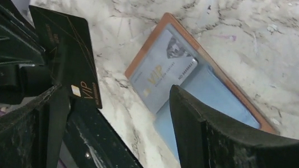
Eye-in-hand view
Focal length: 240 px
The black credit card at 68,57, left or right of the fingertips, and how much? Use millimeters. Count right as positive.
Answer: -38
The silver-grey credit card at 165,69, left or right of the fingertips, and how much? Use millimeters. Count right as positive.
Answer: +48
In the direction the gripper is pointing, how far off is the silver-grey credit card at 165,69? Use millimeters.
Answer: 81
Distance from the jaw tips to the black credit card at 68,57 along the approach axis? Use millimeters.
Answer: 36
